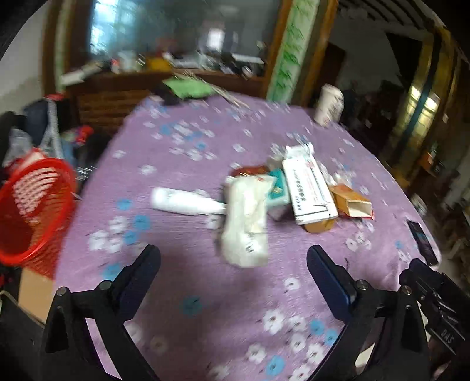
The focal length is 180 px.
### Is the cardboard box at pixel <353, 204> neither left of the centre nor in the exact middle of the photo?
yes

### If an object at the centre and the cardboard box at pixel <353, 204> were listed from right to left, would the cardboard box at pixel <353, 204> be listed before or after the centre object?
before

